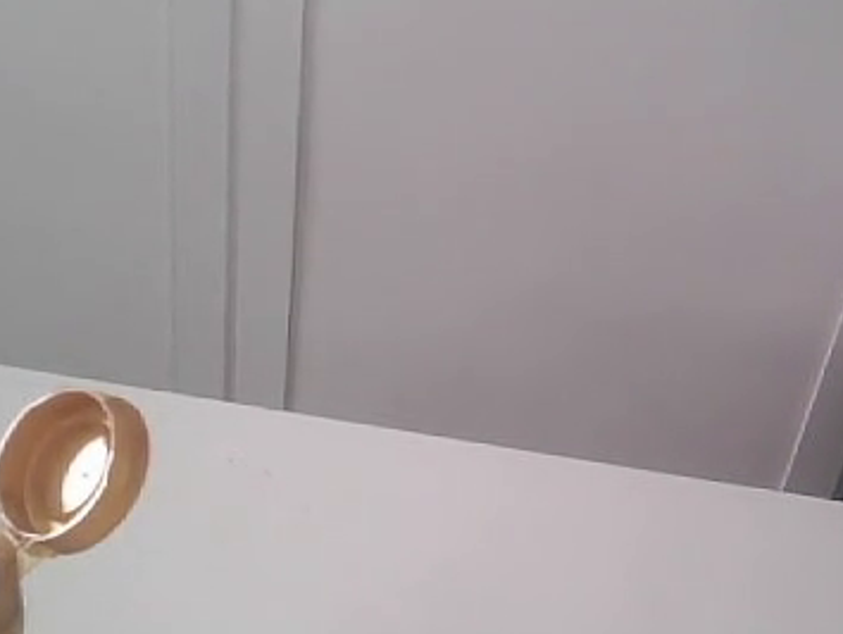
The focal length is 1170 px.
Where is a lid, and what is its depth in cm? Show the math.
Position in the image: (72, 463)
Edges: (59, 555), (79, 391)
Span in pixels = √((79 - 59)² + (555 - 391)²) = 165 px
Actual span ≈ 4.1 cm
Distance from the camera = focal length × actual span / span in pixels = 1170 × 4.1 / 165 = 29.1 cm
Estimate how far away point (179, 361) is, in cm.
120.6
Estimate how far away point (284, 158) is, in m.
1.077
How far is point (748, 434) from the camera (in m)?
1.153
